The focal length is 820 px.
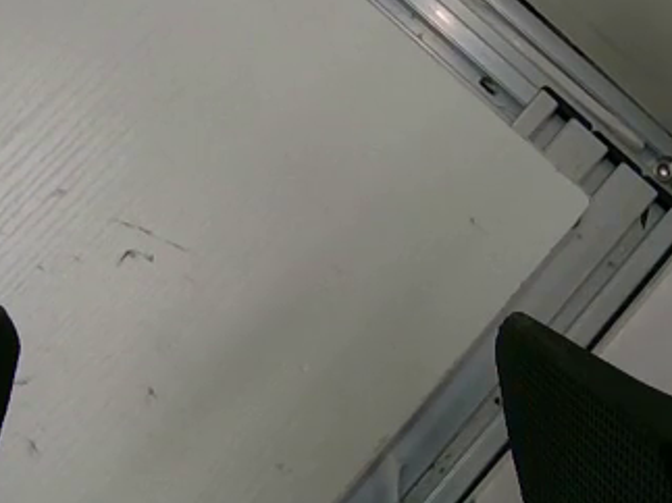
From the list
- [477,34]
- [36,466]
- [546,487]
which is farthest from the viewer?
[477,34]

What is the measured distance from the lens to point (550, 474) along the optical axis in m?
0.122

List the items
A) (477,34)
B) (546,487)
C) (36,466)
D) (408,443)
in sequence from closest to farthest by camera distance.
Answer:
(546,487) → (36,466) → (408,443) → (477,34)

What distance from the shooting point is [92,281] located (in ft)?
1.043

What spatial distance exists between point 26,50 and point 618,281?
267 millimetres

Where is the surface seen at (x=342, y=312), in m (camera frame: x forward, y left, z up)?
(0.329, -0.002, -0.025)

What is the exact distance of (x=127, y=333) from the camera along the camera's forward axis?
31.8 cm

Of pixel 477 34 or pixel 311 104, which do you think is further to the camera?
pixel 477 34

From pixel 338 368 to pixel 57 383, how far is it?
11.1 cm

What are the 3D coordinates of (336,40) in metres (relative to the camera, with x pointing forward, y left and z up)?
(0.336, 0.000, 0.087)

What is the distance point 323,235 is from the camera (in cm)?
33.0

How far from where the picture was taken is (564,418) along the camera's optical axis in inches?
4.57

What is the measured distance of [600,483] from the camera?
0.103 metres

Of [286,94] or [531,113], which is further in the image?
[531,113]

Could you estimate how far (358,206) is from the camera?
1.091ft

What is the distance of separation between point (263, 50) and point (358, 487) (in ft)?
0.596

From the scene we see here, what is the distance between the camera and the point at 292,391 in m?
0.324

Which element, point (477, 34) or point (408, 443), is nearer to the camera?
point (408, 443)

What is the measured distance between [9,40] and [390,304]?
18.7 cm

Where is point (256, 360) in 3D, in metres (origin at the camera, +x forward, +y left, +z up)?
(0.324, 0.032, -0.043)

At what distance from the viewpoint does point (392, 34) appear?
0.339 meters

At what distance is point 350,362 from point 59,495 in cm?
12.5

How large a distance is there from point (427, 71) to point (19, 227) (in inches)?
6.97
